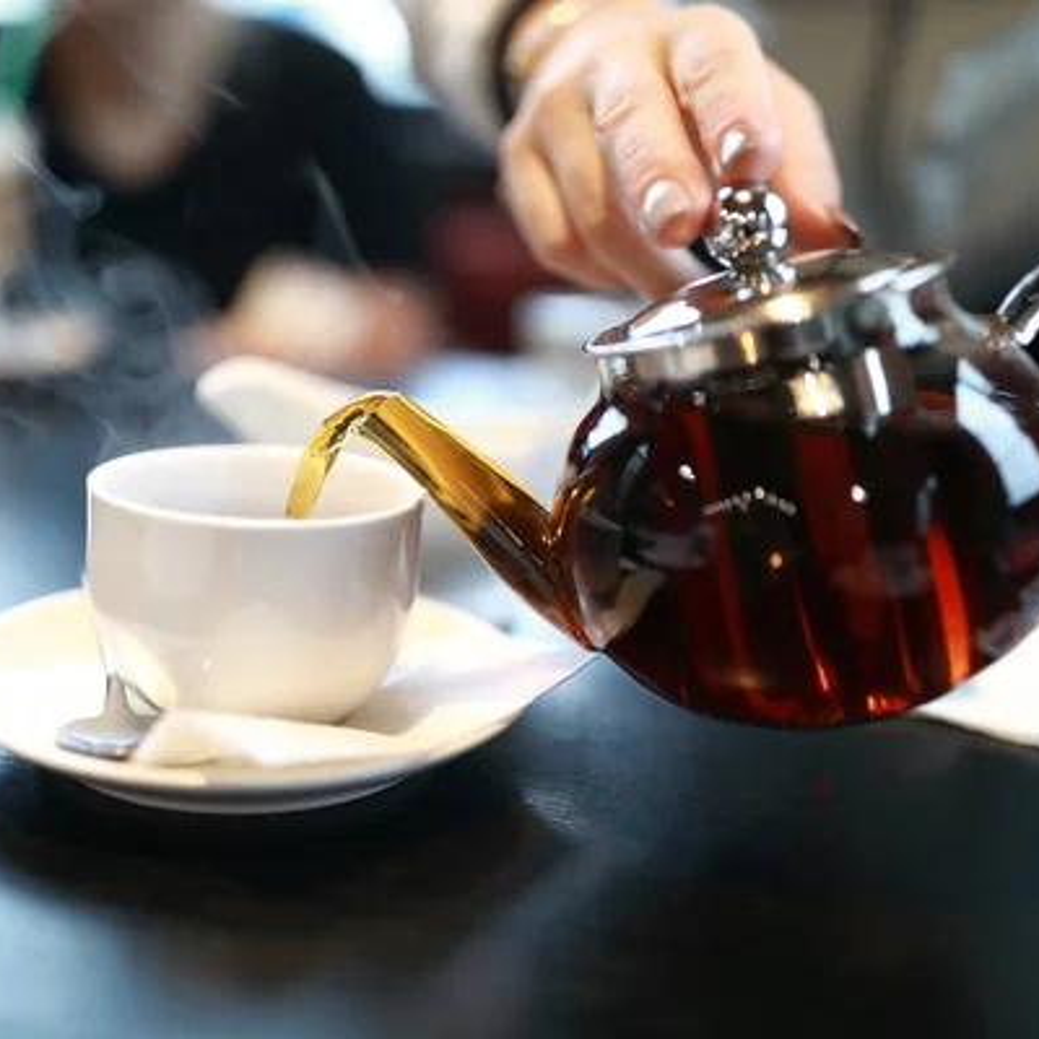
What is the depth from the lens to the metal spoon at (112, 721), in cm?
51.4
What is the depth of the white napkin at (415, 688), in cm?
55.7
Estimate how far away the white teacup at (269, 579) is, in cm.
51.6
